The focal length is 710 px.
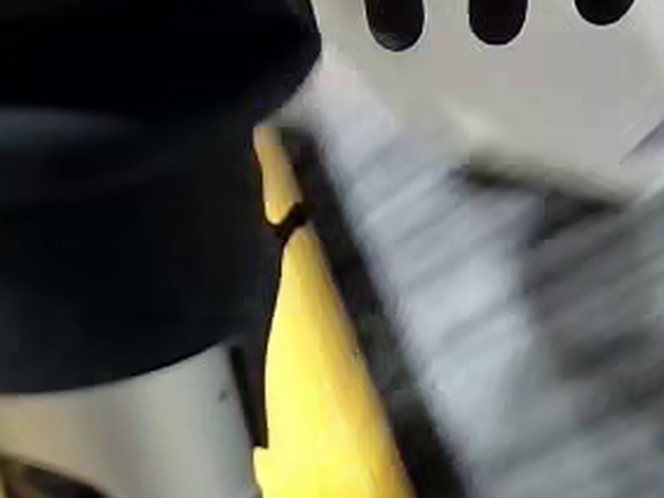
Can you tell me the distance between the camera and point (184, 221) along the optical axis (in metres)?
0.063

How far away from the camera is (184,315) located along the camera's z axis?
2.66 inches

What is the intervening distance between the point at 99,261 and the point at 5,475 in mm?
27

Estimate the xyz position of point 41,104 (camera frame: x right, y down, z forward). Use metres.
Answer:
(-0.020, -0.010, 0.053)

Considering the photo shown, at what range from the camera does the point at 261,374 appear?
0.083 metres

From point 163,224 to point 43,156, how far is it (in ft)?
0.038

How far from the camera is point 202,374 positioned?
0.237 ft

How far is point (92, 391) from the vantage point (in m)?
0.068

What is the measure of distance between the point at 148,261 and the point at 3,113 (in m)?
0.017

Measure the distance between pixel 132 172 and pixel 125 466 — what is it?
0.100ft

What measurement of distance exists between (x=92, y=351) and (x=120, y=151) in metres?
0.019

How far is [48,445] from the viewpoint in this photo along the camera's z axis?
7.1cm

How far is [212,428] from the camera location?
0.250 feet

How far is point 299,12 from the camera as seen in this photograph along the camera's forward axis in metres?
0.062

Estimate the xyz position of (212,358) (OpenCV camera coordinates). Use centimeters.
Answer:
(-1.1, 1.0, 7.2)

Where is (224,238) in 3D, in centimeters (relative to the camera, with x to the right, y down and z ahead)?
(-1.0, -0.1, 6.7)

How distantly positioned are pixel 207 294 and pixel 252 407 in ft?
0.064

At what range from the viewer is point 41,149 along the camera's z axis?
5.3 centimetres
